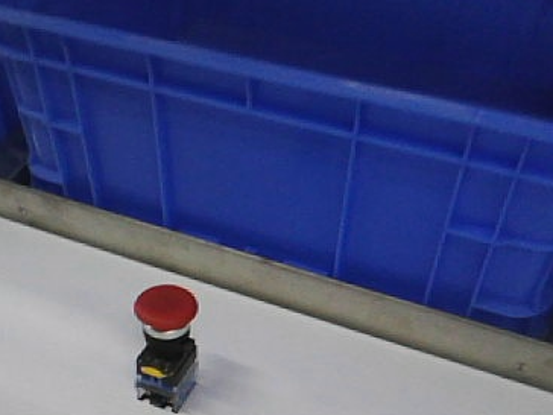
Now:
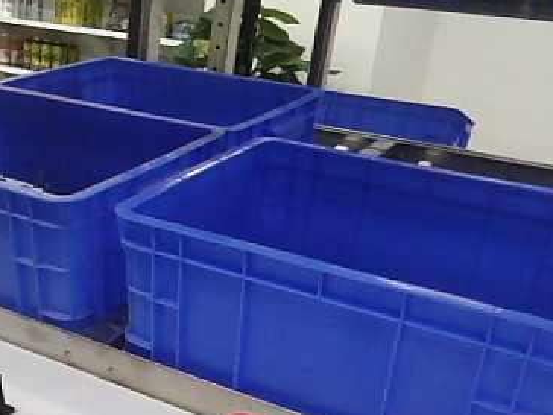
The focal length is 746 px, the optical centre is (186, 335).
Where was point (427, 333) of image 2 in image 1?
[388, 152]
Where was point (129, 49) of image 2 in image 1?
out of view
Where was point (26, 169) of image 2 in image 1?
out of view
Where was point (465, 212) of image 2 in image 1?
out of view
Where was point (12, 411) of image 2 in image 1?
out of view
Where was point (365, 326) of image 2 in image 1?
[310, 145]
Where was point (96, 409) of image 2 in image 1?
[6, 266]
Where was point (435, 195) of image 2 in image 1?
out of view
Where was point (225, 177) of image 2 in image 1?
out of view
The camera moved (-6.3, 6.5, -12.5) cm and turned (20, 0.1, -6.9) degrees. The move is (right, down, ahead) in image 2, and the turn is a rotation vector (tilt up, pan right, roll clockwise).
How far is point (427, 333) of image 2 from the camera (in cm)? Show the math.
Match in image 1: (388, 152)
Lens distortion: small
Corrected for the turn = (388, 152) rotated by (-20, -0.1, 6.9) degrees = (388, 441)
Disparity in y = 441 - 333 = 108 px
Pixels from centre = 441 - 335 = 106 px
Depth = (focal length * move down - pixels from centre * move ahead) / disparity = (746 * 6.5 - 106 * (-12.5)) / 108 = (4849 - (-1325)) / 108 = 6174 / 108 = 57.2 cm
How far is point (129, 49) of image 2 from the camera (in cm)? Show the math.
Match in image 1: out of view, so can't triangulate
Depth by eye ≈ 174.3 cm
